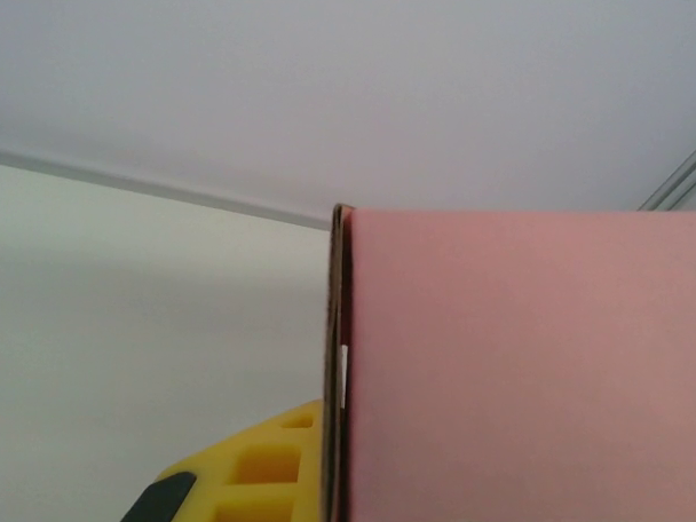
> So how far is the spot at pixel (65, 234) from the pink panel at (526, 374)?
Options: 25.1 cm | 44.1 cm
44.1 cm
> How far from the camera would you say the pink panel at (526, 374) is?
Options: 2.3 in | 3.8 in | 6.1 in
2.3 in
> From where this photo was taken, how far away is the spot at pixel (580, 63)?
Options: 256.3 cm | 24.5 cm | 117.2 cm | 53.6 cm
53.6 cm
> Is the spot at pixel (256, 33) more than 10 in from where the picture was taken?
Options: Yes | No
Yes
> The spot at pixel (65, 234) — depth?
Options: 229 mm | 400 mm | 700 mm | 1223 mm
400 mm
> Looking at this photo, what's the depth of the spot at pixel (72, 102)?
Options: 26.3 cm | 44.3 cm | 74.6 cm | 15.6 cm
44.3 cm
